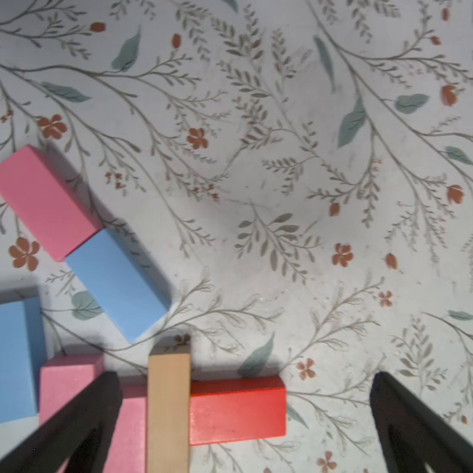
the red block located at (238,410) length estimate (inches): 2.4
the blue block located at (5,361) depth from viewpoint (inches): 5.8
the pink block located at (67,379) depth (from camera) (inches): 6.0
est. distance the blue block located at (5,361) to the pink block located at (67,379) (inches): 1.3
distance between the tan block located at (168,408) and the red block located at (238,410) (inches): 1.7
